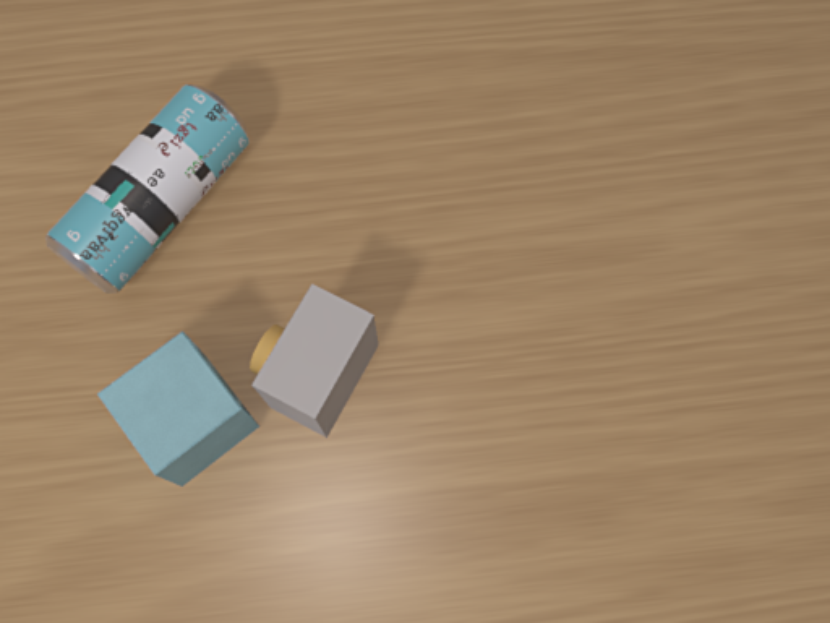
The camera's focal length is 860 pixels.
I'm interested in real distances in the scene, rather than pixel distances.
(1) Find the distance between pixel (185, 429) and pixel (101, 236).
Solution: ~0.13 m.
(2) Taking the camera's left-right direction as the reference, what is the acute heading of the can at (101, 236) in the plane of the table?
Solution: ~54 degrees.
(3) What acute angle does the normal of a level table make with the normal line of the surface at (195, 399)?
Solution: ~0 degrees.
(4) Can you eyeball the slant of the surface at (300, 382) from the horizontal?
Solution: ~0 degrees.
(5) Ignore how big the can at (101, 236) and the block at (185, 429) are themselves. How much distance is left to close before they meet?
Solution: ~0.06 m.
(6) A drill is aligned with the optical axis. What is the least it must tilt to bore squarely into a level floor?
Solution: ~18 degrees.
